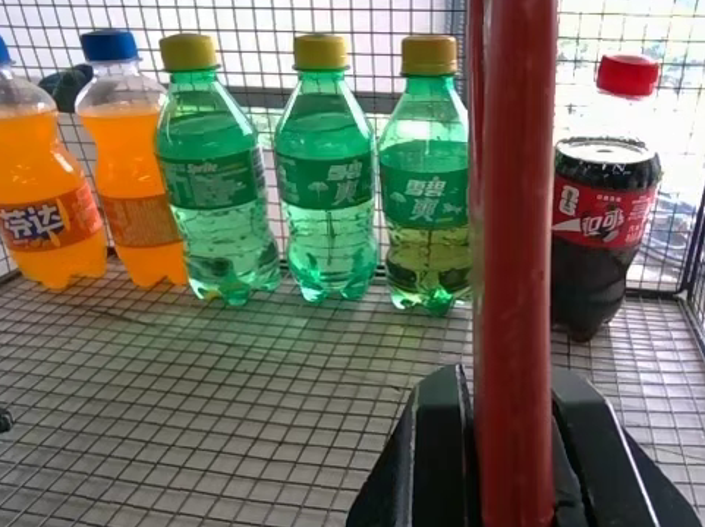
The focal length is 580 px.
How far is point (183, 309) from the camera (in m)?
0.396
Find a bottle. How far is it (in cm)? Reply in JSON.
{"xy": [208, 152], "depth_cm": 34.3}
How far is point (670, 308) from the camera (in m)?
0.397
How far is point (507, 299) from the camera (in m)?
0.059
